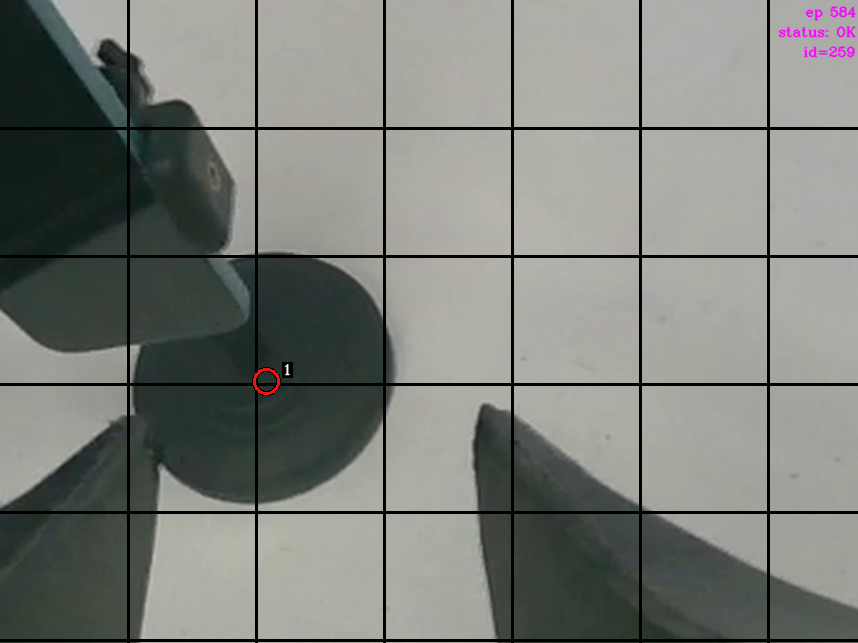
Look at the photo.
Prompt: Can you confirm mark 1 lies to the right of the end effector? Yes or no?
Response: No

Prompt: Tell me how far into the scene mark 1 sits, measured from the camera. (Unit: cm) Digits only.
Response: 39.6

